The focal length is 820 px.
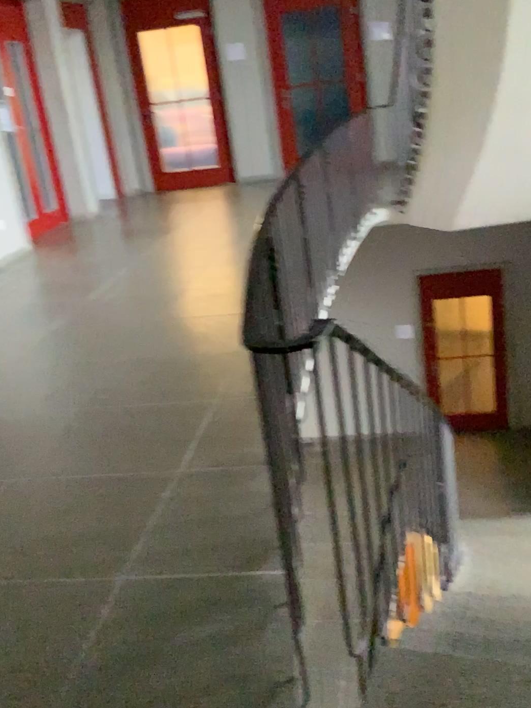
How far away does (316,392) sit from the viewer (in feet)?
7.50

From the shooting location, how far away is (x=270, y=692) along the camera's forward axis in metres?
1.97

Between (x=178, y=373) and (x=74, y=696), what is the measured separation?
2.16 metres

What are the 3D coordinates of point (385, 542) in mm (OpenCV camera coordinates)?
(387, 609, 2633)

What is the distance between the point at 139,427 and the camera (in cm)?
351

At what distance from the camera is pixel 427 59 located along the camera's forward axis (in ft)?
14.8

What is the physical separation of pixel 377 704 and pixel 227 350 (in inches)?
102

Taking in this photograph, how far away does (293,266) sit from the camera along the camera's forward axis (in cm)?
412

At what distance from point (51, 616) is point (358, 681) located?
0.93 m

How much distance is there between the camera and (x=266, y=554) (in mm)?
2494

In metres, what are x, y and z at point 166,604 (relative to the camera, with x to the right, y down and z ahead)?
(-0.28, 0.71, 2.33)

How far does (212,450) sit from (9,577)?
0.92m

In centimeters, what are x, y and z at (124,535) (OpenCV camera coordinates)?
(-46, 60, 271)

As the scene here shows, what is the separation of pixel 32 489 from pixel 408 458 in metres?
1.41

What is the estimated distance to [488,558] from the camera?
14.3 feet

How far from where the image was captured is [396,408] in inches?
115

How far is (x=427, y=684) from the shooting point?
6.21 ft
